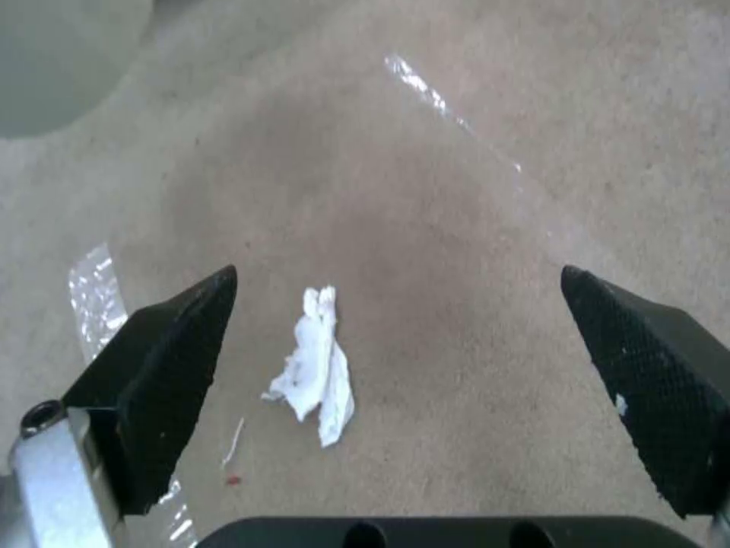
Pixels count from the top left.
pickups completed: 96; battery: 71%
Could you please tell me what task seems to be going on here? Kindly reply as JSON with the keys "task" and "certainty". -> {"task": "possibly picking up litter from the floor with a gripper", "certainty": "medium"}
Hey, which is nearer the camera, point (74, 504) or point (401, 249)? Format: JSON -> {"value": "point (74, 504)"}
Please give distance of the scrap at (318, 364) from point (74, 504). Use metres. Format: JSON -> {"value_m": 0.272}
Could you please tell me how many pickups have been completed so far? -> 96 pickups
Under 0.1 metres from the camera, point (114, 403)? Format: JSON -> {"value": true}
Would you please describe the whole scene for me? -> The view looks down between two black gripper fingers at a brownish, speckled floor. A crumpled white piece that looks like tissue or paper lies between the fingers, with shiny strips of clear film or tape nearby. There is also a thin pale strand and a small reddish bit near the bottom left, and a pale rounded shape in the top left corner.
Report the depth value at the scrap at (318, 364). Use metres. Format: JSON -> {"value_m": 0.329}
